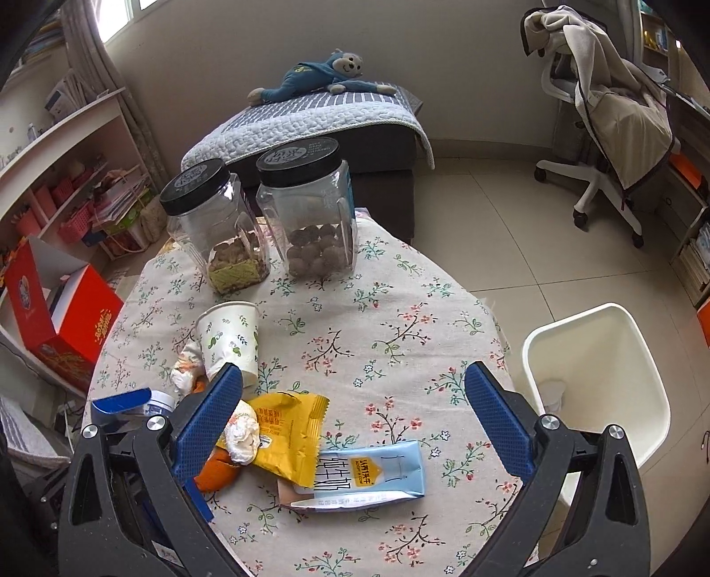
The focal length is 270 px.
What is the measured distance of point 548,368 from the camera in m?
0.335

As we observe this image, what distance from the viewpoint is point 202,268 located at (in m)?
0.327

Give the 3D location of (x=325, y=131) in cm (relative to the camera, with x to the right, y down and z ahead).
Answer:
(-5.8, -30.4, 46.0)

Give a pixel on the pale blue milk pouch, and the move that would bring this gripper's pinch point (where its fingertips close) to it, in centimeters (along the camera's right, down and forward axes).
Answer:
(364, 475), offset (0.5, 10.9, 5.1)

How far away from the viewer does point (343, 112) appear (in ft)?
1.525

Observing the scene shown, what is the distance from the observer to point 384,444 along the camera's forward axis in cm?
21.8

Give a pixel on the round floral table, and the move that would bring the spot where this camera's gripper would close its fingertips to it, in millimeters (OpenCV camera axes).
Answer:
(399,320), offset (47, -3, 169)

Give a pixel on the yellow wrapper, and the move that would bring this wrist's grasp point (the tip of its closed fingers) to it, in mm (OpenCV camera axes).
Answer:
(288, 435), offset (-55, 81, 65)

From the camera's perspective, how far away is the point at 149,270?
423 millimetres

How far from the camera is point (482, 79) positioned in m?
0.784

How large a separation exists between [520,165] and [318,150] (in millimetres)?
1171

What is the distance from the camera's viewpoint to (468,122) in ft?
3.122

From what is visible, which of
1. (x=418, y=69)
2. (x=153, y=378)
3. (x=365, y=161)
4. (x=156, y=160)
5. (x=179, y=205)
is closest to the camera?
(x=179, y=205)

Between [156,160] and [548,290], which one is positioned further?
[156,160]

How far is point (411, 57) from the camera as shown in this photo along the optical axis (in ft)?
2.448

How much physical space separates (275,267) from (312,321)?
112mm

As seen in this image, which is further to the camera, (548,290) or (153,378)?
(548,290)

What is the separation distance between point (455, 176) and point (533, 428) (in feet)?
3.566

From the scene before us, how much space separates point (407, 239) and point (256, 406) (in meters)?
0.574

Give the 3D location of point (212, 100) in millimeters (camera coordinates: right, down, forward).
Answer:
(-601, -799, 828)
